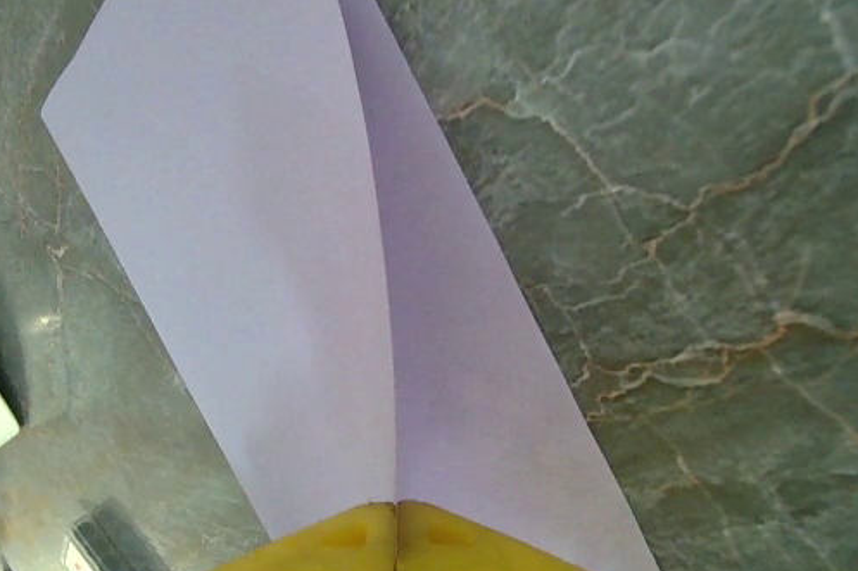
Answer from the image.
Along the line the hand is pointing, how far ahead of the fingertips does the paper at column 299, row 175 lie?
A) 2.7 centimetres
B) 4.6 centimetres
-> A)
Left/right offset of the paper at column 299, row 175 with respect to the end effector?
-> left by 1.5 centimetres
